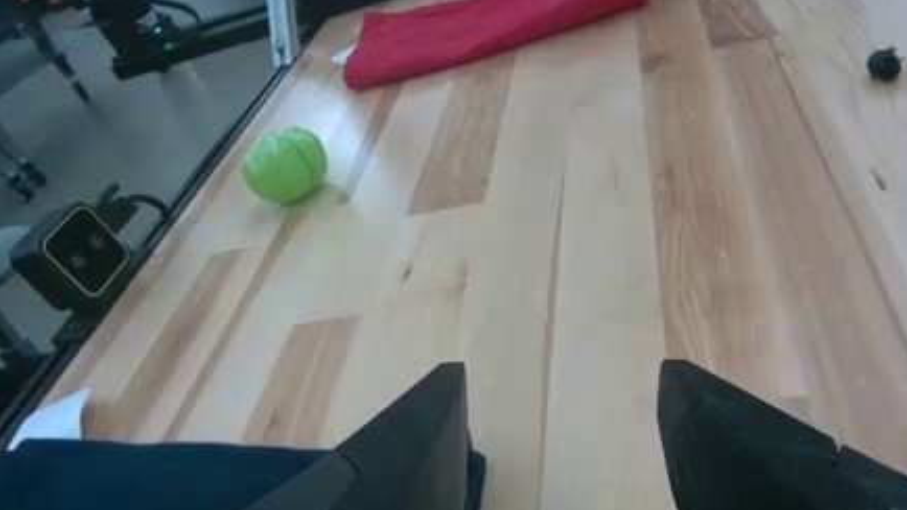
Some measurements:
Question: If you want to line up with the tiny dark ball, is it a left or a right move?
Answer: right

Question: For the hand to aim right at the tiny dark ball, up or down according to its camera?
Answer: up

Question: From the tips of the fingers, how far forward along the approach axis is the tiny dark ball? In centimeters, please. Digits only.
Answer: 24.7

